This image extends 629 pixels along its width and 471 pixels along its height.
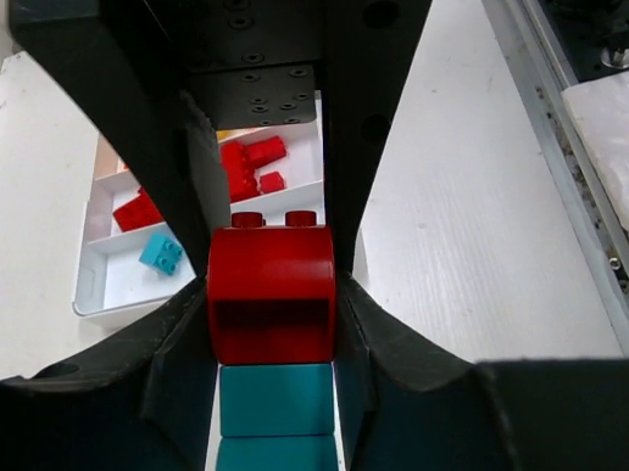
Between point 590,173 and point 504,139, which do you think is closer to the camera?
point 590,173

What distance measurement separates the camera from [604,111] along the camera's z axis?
0.42 m

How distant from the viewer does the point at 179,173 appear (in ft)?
0.42

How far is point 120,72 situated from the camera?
0.328 feet

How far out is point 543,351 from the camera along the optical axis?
0.36m

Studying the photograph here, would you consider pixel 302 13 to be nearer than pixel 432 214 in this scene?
Yes

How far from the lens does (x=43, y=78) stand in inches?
27.09

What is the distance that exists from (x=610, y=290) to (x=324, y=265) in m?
0.33

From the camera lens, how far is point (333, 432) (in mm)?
128

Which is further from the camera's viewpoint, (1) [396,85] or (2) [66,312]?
(2) [66,312]

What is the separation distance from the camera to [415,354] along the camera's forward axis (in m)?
0.08

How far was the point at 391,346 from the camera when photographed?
3.40 inches

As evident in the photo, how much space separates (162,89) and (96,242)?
414 mm

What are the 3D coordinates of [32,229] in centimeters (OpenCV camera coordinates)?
(-34.5, -0.7, 56.3)

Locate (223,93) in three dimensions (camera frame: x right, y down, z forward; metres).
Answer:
(-0.030, -0.046, 0.153)

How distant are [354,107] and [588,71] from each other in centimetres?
42.3

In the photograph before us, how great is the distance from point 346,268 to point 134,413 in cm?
9.3
